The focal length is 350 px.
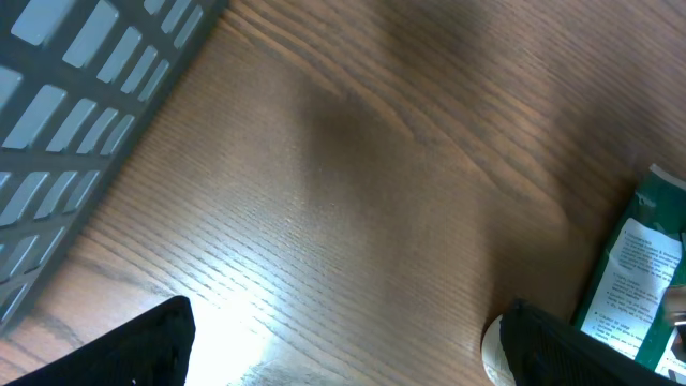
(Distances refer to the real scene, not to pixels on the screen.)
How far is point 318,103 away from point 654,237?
0.281 m

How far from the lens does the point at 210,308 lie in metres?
0.248

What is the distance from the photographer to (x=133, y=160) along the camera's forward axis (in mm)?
243

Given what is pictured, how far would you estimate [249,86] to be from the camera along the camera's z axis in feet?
0.822

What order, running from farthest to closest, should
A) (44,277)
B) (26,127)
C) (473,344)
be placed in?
(473,344) → (44,277) → (26,127)

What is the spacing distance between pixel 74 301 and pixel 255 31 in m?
0.229

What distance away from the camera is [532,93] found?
0.894 feet

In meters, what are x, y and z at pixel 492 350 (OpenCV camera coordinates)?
(0.111, 0.119, 0.263)

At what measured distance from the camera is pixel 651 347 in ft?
0.860

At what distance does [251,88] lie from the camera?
25.1 cm

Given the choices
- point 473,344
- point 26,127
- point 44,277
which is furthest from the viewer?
point 473,344

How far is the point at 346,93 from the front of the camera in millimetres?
257

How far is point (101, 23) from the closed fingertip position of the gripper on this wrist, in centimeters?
13.6

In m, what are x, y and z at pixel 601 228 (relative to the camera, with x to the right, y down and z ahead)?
(0.207, 0.029, 0.278)

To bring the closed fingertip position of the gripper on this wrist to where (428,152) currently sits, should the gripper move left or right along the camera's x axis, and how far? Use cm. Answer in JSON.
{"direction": "right", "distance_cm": 6.3}

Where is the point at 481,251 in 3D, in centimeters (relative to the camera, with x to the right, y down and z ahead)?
(10.5, 4.5, 26.8)

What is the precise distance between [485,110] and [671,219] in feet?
0.566

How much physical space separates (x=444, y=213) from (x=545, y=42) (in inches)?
6.27

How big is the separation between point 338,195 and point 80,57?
0.548ft

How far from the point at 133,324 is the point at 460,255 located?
0.767 ft

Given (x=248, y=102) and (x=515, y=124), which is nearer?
(x=248, y=102)

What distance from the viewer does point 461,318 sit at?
26.6 cm

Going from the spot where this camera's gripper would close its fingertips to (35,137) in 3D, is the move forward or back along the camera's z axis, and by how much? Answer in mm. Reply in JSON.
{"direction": "forward", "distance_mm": 37}

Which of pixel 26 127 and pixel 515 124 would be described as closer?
pixel 26 127

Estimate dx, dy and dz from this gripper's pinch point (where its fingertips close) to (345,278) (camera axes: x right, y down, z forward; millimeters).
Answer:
(1, 29, 162)

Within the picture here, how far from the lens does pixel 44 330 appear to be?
23.8 cm
